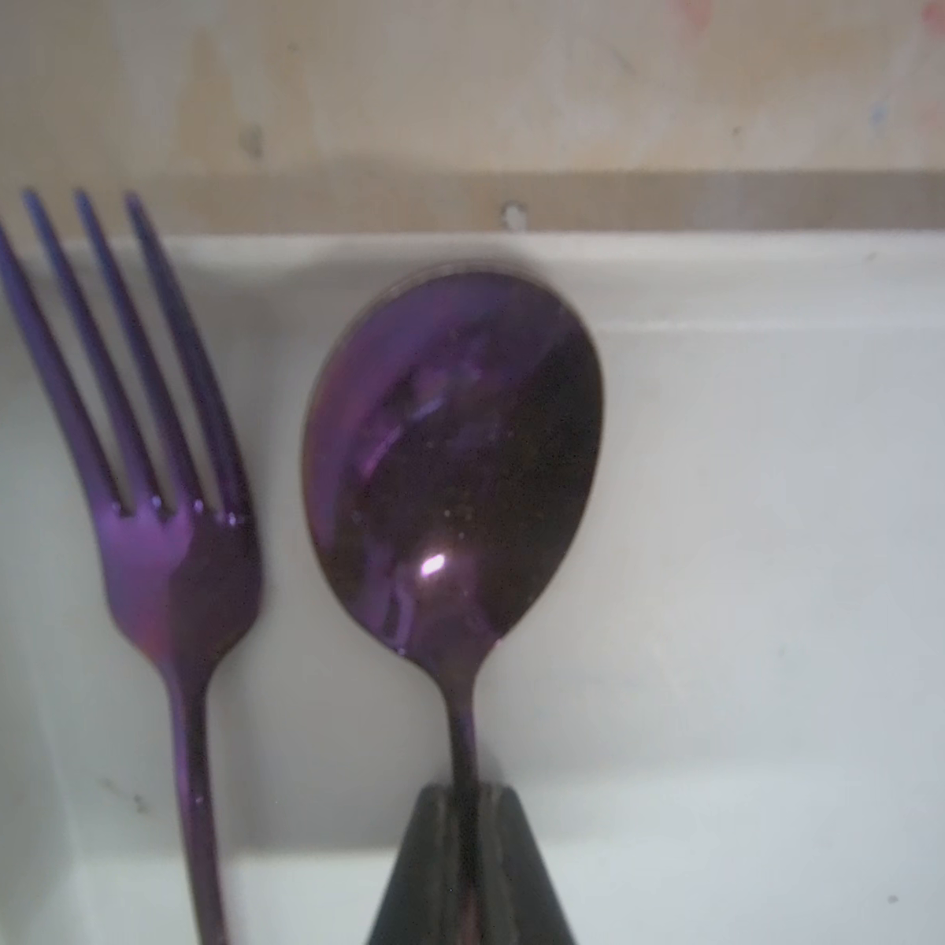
Aim at the purple fork seen at column 169, row 525 image vertical direction = up
remaining TCP advance to the white tray seen at column 823, row 574 (millimetres) = 8
vertical aim offset for the white tray seen at column 823, row 574, gripper frame (millimetres) = 39 up
